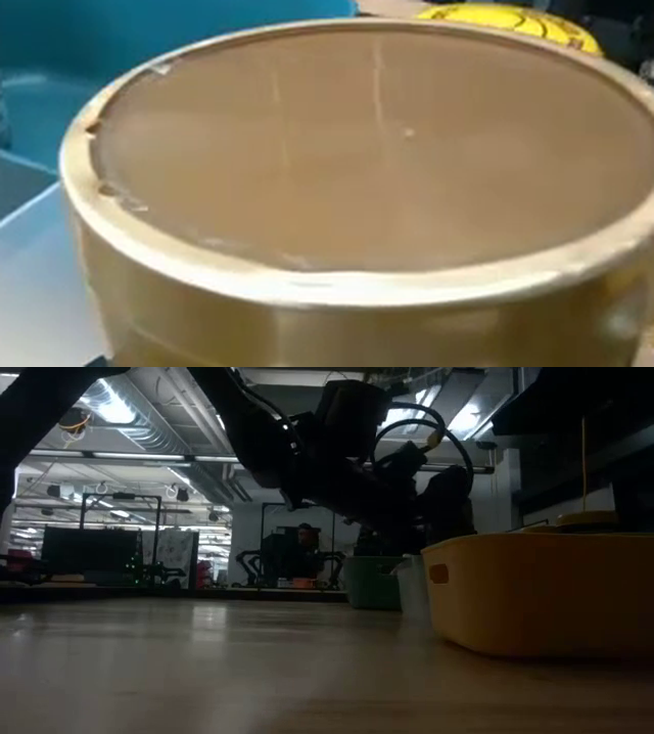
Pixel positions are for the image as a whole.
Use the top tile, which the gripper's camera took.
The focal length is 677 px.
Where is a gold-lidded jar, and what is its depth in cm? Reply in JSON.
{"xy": [380, 286], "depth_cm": 4.8}
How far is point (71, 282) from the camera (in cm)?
19.5
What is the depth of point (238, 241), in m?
0.059
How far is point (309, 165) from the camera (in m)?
0.070
